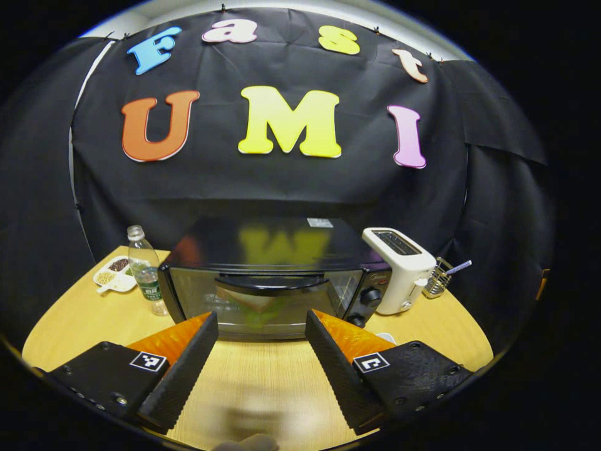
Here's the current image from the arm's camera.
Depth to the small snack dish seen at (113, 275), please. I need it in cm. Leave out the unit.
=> 34.2
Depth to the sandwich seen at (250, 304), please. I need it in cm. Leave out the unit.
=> 25.8
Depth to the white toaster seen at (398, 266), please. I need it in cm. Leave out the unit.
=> 35.8
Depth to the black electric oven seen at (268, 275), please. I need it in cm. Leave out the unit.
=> 23.0
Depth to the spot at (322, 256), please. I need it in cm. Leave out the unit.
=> 27.7
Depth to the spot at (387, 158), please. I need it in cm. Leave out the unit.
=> 67.7
